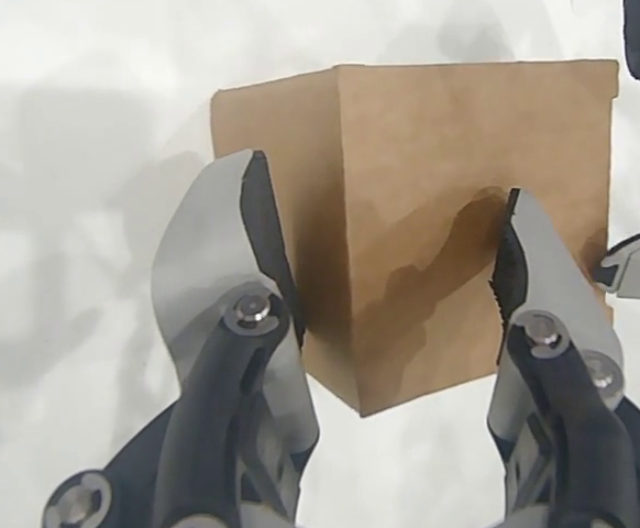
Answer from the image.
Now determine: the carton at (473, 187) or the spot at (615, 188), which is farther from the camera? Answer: I'd go with the spot at (615, 188).
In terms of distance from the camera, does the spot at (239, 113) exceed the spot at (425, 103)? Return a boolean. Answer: True
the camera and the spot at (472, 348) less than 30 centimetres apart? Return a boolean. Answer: True
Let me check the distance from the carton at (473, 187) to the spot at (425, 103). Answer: 2.4 centimetres or so.
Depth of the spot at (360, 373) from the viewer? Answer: It's 12.2 centimetres away.
